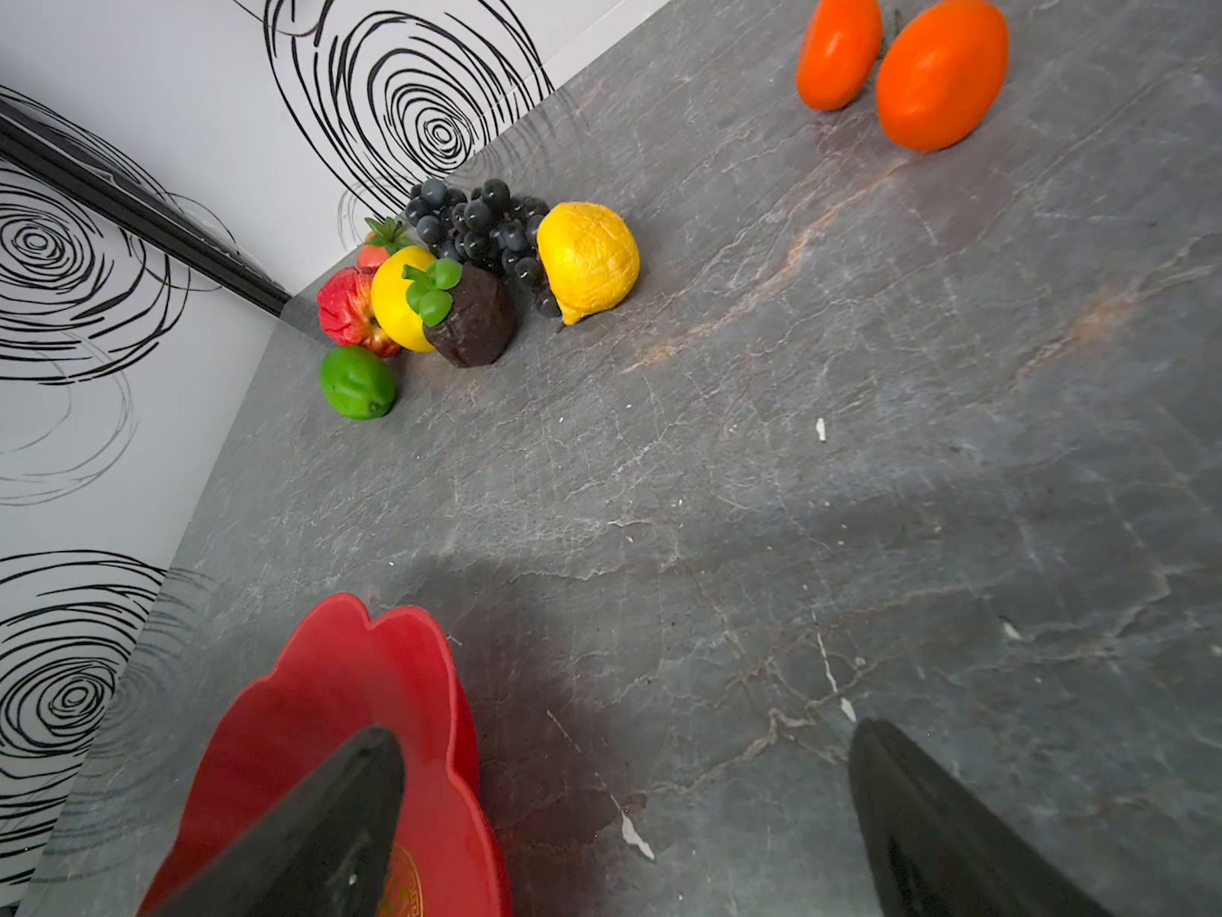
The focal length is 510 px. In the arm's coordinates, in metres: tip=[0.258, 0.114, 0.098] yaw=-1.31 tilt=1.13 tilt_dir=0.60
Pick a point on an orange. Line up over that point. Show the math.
Orange: at (942, 71)
Where the gripper would land: (789, 763)
Gap right in the picture ≈ 0.106 m
Gap up in the picture ≈ 0.196 m
Picture right, in the arm's axes = (cos(yaw), sin(yaw)) = (cos(-1.31), sin(-1.31)) = (0.258, -0.966)
Picture up, in the arm's axes = (-sin(yaw), cos(yaw)) = (0.966, 0.258)
Move = gap right * picture right + gap up * picture up = 0.106 * (0.258, -0.966) + 0.196 * (0.966, 0.258) = (0.217, -0.052) m
Goal = tip + move = (0.258, 0.114) + (0.217, -0.052) = (0.475, 0.062) m
Distance to move = sqrt(0.217^2 + (-0.052)^2) = 0.223 m
Already lined up (within 0.02 m)? 0.223 >= 0.02, so no
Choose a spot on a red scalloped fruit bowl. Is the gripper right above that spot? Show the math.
Red scalloped fruit bowl: at (357, 673)
Where the gripper would land: (789, 763)
Gap right in the picture ≈ -0.204 m
Gap up in the picture ≈ 0.043 m
Picture right, in the arm's axes = (cos(yaw), sin(yaw)) = (cos(-1.31), sin(-1.31)) = (0.258, -0.966)
Picture up, in the arm's axes = (-sin(yaw), cos(yaw)) = (0.966, 0.258)
Move = gap right * picture right + gap up * picture up = -0.204 * (0.258, -0.966) + 0.043 * (0.966, 0.258) = (-0.011, 0.208) m
Goal = tip + move = (0.258, 0.114) + (-0.011, 0.208) = (0.247, 0.322) m
Distance to move = sqrt((-0.011)^2 + 0.208^2) = 0.208 m
Lined up (within 0.02 m)? 0.208 >= 0.02, so no
